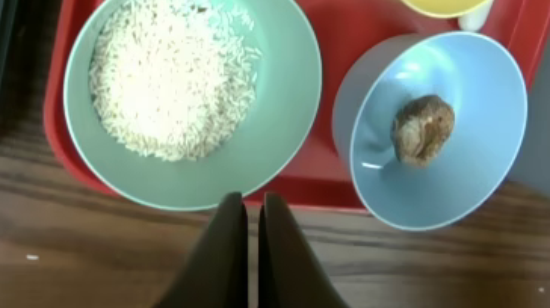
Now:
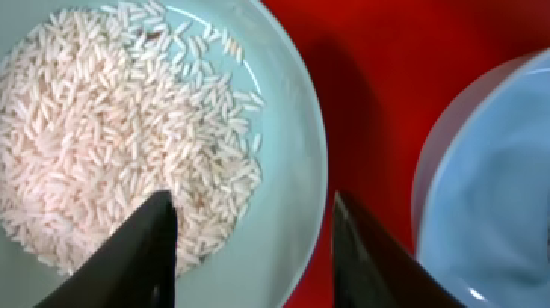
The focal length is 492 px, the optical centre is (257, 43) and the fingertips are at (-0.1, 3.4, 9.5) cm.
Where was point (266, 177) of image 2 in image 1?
[258, 97]
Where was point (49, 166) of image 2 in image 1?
[142, 91]
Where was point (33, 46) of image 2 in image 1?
[127, 12]
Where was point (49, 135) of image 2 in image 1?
[142, 71]
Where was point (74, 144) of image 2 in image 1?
[159, 77]
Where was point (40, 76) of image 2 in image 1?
[132, 32]
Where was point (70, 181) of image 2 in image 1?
[154, 100]
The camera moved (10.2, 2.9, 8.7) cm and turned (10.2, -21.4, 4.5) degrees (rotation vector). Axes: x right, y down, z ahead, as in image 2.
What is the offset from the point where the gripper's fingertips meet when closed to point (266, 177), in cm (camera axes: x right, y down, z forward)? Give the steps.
Match in image 1: (258, 97)
Lens distortion: small
Corrected for the turn = (258, 97) rotated by (-10.2, 21.4, -4.5) degrees = (464, 189)
Parallax in x = 464 - 266 = 198 px
Pixels from centre = 464 - 257 = 207 px
Depth = (focal length · move right - pixels from centre · move ahead) / parallax = (492 · 10.2 - 207 · 8.7) / 198 = (5018.4 - 1800.9) / 198 = 3217.5 / 198 = 16.2 cm
Right of the camera = (x - centre x) · depth / focal length = (266 - 257) · 16.2 / 492 = 0.3 cm
Down from the camera = (y - centre y) · depth / focal length = (177 - 43) · 16.2 / 492 = 4.4 cm
From the fingertips = (right, down, depth) - fingertips = (0.3, 4.4, 16.2) - (-0.1, 3.4, 9.5) = (0.4, 1.0, 6.7) cm
Between the fingers? no
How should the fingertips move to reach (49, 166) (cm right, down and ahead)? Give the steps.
Match in image 1: (142, 91)
Lens distortion: small
Corrected for the turn = (142, 91) rotated by (-10.2, 21.4, -4.5) degrees = (336, 183)
Parallax in x = 336 - 49 = 287 px
Pixels from centre = 336 - 257 = 79 px
Depth = (focal length · move right - pixels from centre · move ahead) / parallax = (492 · 10.2 - 79 · 8.7) / 287 = (5018.4 - 687.3) / 287 = 4331.1 / 287 = 15.1 cm
Right of the camera = (x - centre x) · depth / focal length = (49 - 257) · 15.1 / 492 = -6.4 cm
Down from the camera = (y - centre y) · depth / focal length = (166 - 43) · 15.1 / 492 = 3.8 cm
From the fingertips = (right, down, depth) - fingertips = (-6.4, 3.8, 15.1) - (-0.1, 3.4, 9.5) = (-6.3, 0.4, 5.6) cm
Between the fingers? no
